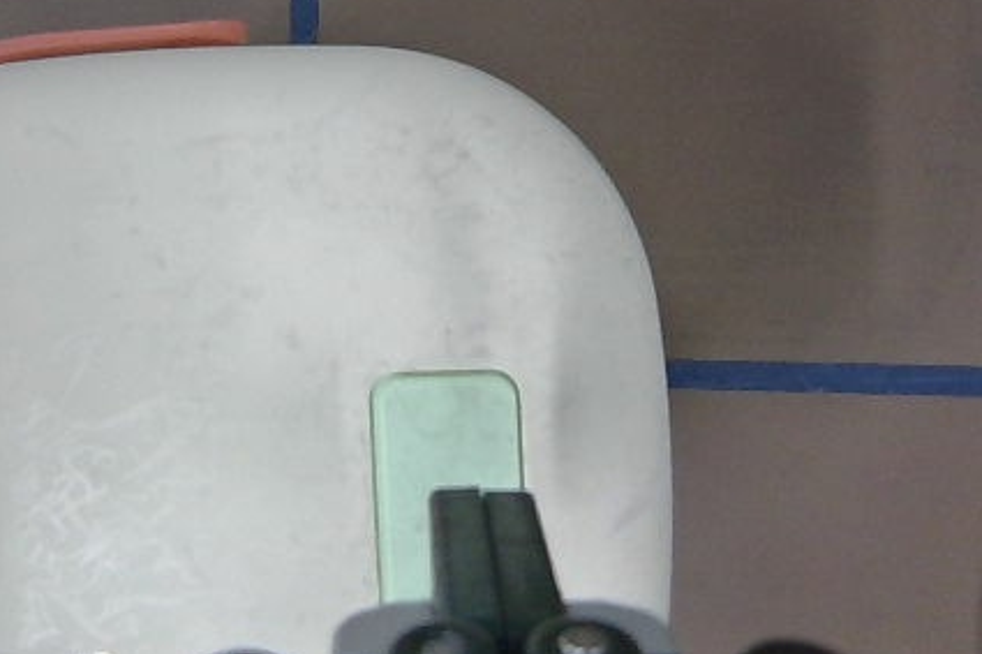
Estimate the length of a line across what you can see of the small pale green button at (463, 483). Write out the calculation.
Real size: about 2.6 cm
Edge pixels: (374, 488), (522, 481)
Apparent size = sqrt((522 - 374)^2 + (488 - 481)^2) = 148 px
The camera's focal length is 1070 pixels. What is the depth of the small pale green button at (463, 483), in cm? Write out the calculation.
Distance = focal length * real size / apparent size = 1070 * 2.6 / 148 = 18.8 cm
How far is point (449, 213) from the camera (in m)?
0.19
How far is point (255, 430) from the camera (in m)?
0.19
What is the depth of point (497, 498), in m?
0.15
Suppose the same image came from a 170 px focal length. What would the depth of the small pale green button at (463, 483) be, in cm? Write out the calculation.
Distance = focal length * real size / apparent size = 170 * 2.6 / 148 = 3.0 cm
